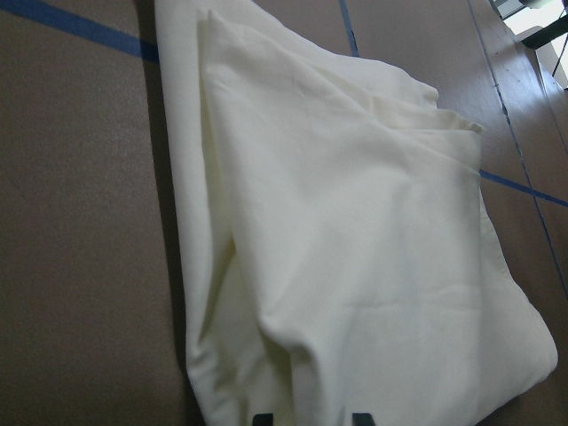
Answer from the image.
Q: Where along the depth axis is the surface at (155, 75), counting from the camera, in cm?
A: Depth: 18.7 cm.
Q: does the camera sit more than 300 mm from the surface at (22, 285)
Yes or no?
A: No
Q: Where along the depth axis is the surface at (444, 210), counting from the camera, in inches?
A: I'd estimate 10.6 in.
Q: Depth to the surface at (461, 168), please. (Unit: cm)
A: Depth: 28.7 cm.
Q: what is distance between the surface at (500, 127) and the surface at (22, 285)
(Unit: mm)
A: Around 606 mm.
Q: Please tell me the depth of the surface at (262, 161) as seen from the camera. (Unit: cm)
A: Estimated at 18.5 cm.
